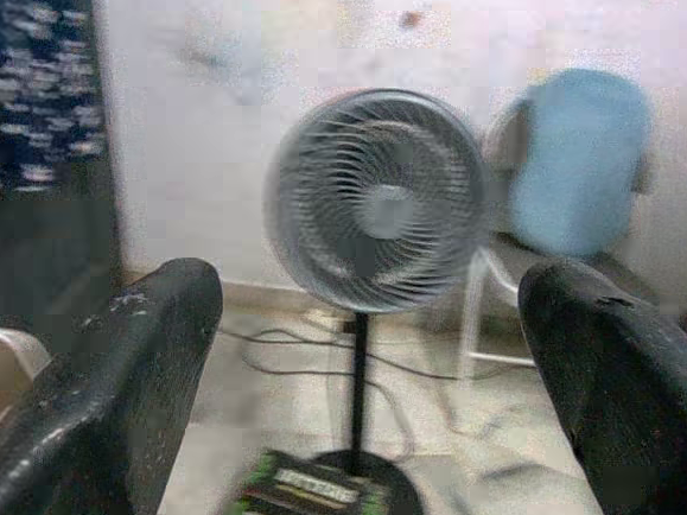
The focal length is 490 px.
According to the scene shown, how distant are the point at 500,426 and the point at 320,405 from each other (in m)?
0.43

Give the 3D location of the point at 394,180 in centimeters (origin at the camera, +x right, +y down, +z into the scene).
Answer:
(5.8, -8.7, 55.1)

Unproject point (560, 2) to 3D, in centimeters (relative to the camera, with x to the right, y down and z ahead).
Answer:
(49.4, -58.0, 110.2)

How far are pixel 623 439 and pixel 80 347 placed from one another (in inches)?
2.96

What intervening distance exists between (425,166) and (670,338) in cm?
50.1

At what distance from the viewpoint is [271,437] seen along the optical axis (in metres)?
1.04

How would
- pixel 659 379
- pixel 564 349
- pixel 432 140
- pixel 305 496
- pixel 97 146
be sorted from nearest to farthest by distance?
pixel 659 379
pixel 564 349
pixel 432 140
pixel 305 496
pixel 97 146

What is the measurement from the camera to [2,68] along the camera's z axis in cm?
71.8

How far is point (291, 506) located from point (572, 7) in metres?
1.19

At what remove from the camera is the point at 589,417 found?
0.248 ft

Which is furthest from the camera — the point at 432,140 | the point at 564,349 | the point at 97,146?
the point at 97,146

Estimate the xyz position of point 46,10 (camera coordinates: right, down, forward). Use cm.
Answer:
(-52.9, -44.2, 86.0)

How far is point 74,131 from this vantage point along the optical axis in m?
0.96

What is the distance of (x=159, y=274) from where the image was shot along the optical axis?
0.286 feet

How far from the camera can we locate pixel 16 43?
73.7 cm

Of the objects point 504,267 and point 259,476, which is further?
point 504,267

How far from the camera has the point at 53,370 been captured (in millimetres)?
61

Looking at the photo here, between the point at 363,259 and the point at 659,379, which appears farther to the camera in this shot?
the point at 363,259

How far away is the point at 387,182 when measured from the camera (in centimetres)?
55.1

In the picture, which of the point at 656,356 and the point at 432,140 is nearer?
the point at 656,356

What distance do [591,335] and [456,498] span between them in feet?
3.36

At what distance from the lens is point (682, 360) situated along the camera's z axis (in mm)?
63

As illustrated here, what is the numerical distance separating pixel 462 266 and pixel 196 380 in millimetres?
520
